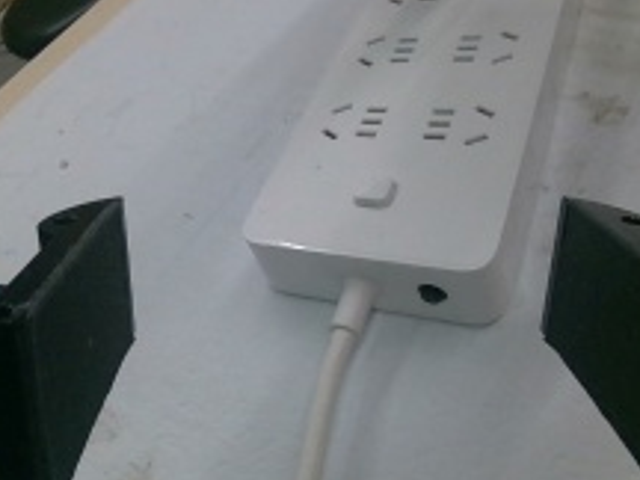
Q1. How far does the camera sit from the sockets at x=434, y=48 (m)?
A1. Approximately 0.253m

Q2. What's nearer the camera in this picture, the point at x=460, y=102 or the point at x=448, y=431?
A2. The point at x=448, y=431

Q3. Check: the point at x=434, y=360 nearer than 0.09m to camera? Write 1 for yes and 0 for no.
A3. 0

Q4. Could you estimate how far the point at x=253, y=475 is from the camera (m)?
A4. Approximately 0.194m

